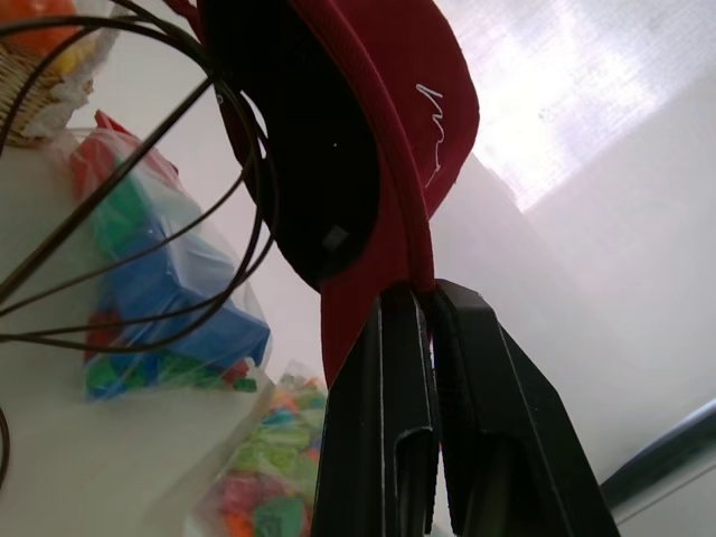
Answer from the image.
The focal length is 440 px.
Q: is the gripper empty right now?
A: No, it's holding a dark red cap.
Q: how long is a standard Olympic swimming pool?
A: It's 50 meters long.
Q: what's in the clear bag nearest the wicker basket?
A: red, green and blue pieces
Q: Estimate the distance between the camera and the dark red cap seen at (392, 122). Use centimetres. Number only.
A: 8.7
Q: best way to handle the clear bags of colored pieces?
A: Grip a gathered fold of the plastic and lift slowly so the bag doesn't tear or spill.
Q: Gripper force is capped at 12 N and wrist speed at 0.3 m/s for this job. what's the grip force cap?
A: 12 N
